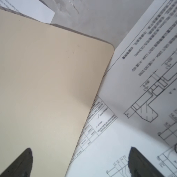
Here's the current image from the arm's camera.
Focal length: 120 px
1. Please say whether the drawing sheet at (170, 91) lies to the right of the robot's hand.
Yes.
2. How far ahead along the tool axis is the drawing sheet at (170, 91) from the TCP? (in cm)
2.8 cm.
